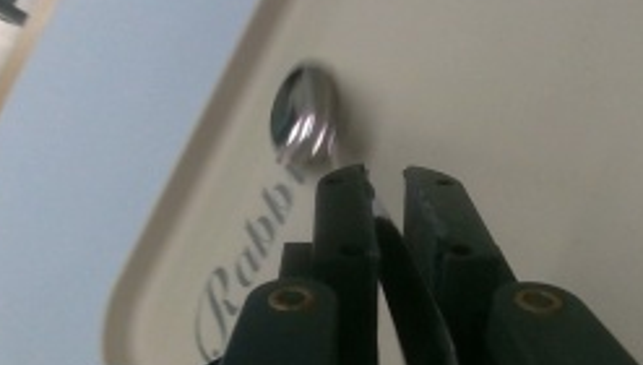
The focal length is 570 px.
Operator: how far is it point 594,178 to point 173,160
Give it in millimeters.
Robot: 181 millimeters
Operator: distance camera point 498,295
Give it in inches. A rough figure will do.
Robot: 3 inches
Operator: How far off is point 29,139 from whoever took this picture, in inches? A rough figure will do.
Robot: 14 inches
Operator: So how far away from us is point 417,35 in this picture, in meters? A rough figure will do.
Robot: 0.20 meters
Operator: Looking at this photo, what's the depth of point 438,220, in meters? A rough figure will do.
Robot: 0.10 meters
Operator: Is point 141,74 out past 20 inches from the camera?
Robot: nope
